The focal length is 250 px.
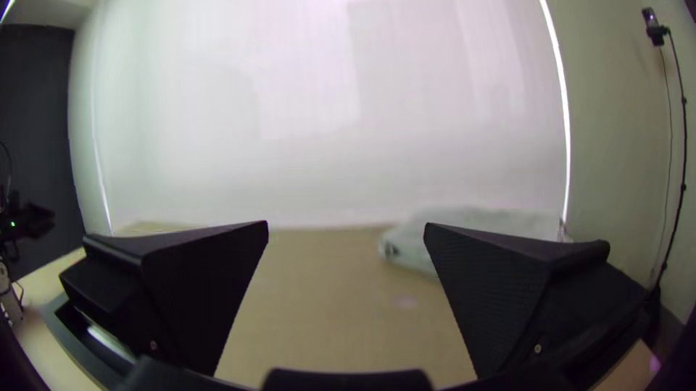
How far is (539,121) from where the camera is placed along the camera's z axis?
513mm

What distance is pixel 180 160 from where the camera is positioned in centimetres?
65.7

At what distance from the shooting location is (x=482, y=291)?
0.060 m

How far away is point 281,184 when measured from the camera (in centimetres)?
61.6

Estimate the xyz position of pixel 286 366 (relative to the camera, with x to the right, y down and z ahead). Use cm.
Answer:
(-6.2, 20.9, 18.9)

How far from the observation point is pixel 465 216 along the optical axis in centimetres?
53.3

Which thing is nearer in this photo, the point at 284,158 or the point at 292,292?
the point at 292,292

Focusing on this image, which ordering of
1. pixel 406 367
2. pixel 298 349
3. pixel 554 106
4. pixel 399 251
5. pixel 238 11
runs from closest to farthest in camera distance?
pixel 406 367, pixel 298 349, pixel 399 251, pixel 554 106, pixel 238 11

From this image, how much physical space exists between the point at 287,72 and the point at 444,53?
0.391 meters

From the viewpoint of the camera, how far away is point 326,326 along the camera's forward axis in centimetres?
25.7

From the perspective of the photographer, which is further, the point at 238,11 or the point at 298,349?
the point at 238,11

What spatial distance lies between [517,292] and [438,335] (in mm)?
235

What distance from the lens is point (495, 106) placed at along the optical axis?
52.8cm

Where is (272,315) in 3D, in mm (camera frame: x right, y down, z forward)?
(-100, 202, 280)

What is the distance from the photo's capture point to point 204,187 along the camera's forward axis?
2.139 feet

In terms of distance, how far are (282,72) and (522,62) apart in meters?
0.637

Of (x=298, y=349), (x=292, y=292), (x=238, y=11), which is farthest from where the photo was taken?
(x=238, y=11)

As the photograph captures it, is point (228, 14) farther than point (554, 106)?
Yes

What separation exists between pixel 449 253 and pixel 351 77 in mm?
542

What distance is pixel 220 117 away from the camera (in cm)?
62.2

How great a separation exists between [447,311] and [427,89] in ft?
1.545

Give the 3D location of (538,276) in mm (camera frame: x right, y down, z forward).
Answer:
(43, 25, 40)

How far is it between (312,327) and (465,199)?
46.6cm
